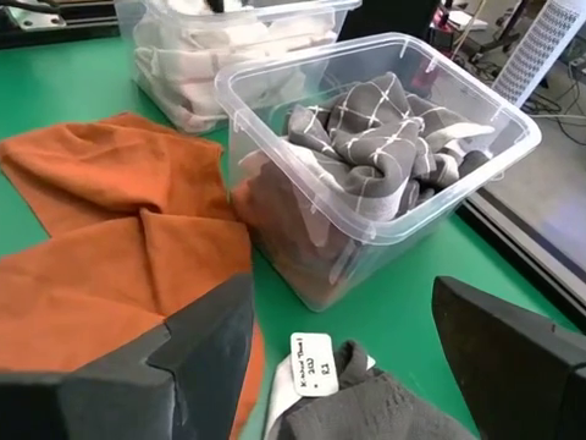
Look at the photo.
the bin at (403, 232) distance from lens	23.3 cm.
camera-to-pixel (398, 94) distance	37.5 cm.
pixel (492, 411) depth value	7.9 cm.
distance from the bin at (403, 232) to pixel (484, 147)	19.9 cm.
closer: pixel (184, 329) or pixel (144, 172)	Pixel (184, 329).
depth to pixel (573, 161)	229.8 cm.
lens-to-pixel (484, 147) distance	37.3 cm.
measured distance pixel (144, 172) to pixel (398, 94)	25.5 cm.
